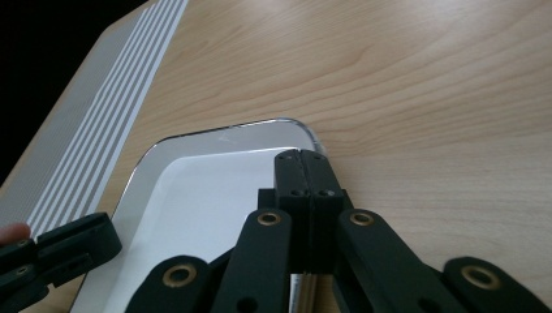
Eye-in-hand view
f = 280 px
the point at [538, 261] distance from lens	99 millimetres.
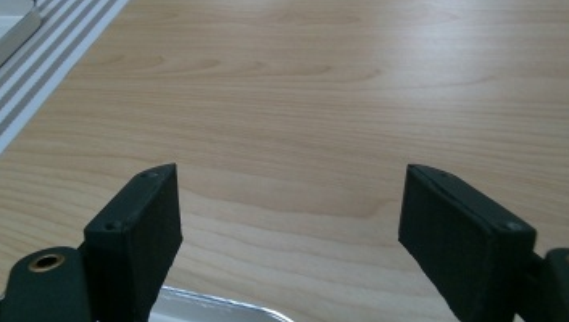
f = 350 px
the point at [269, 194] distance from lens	190 millimetres.
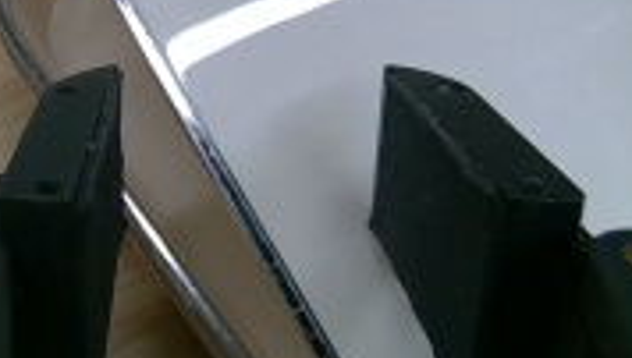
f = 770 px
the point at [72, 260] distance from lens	70 millimetres.
